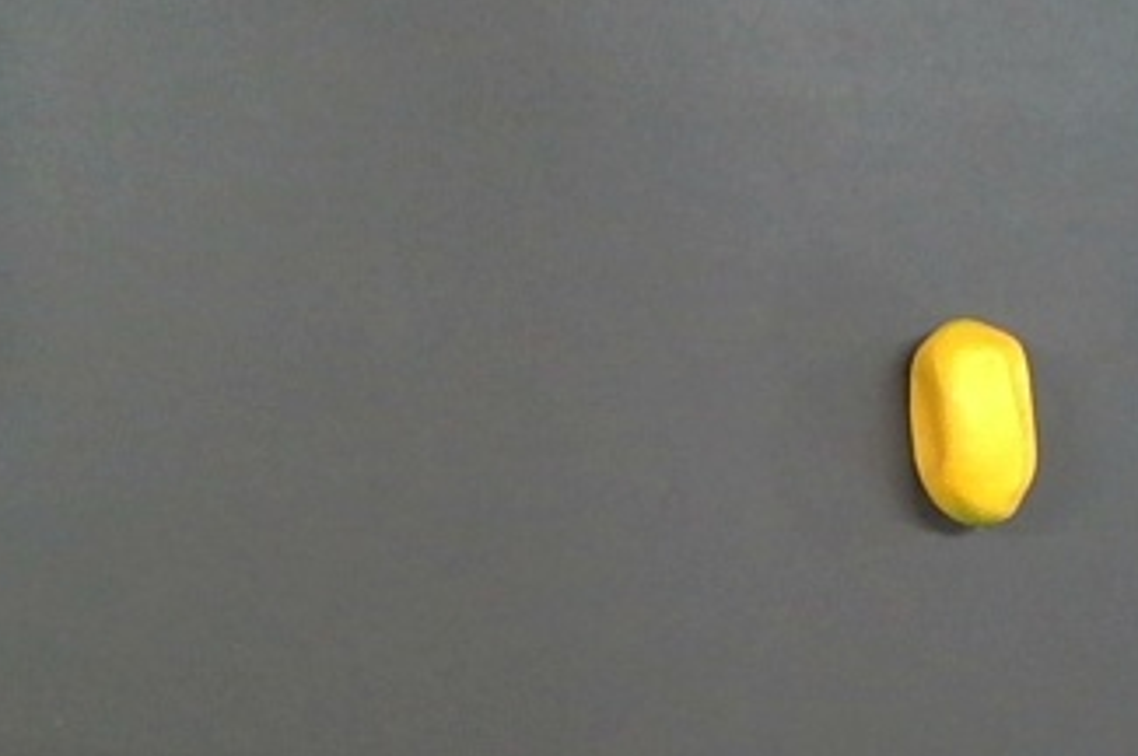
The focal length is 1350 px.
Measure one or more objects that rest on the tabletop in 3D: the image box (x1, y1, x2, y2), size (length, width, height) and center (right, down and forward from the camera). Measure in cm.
1. yellow object: [910, 318, 1036, 525], [7.7, 4.3, 4.5], [16.0, 1.7, 53.8] cm

